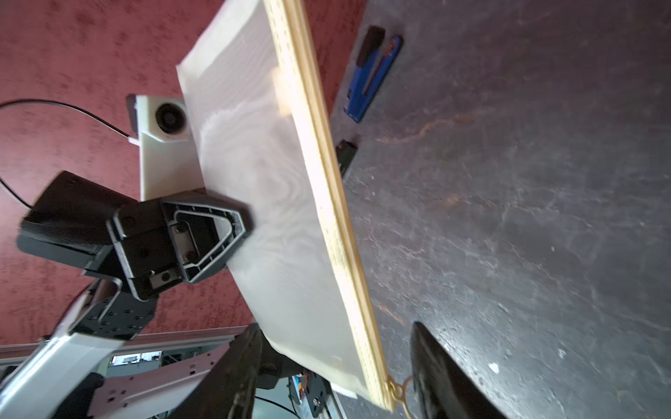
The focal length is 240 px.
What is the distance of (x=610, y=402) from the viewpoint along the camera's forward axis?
0.17 meters

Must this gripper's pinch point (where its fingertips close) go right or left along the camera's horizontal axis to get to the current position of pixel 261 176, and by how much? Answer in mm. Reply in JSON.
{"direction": "left", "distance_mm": 39}

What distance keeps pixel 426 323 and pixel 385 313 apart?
6.9 cm

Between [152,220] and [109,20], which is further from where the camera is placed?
[109,20]

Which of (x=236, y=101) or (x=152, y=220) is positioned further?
(x=152, y=220)

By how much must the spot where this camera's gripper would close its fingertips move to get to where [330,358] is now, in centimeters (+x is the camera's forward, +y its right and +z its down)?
(3.9, -0.1, 3.1)

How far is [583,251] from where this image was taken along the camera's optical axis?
196 mm

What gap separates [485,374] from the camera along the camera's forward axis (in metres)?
0.24

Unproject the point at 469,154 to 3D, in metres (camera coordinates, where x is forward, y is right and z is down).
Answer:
(0.290, 0.170, -0.060)

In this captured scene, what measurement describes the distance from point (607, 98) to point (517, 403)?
0.859ft

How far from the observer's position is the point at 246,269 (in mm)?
172

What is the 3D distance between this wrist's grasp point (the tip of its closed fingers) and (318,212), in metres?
0.05

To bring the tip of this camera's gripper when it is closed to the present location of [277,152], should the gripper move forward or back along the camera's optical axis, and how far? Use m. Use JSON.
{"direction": "forward", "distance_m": 0.021}

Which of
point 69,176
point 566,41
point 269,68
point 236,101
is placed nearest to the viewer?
point 269,68

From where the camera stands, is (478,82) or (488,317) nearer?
(488,317)

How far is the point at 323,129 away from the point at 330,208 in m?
0.03

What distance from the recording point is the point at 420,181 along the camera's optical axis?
0.34 m

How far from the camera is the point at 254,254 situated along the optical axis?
0.517 ft

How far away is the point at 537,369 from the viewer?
0.21 m

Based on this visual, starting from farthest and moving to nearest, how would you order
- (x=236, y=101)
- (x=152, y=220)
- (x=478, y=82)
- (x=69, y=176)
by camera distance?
(x=478, y=82) → (x=69, y=176) → (x=152, y=220) → (x=236, y=101)

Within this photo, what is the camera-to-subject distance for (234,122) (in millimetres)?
135

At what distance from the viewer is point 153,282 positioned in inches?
6.97

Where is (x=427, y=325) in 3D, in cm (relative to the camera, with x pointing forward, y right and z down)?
(29.8, 12.2, 14.2)

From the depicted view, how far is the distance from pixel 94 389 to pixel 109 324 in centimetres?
21.1

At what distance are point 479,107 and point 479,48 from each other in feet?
0.26

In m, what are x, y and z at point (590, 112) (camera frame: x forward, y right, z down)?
(0.206, 0.228, -0.077)

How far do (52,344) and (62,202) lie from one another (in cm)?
15.3
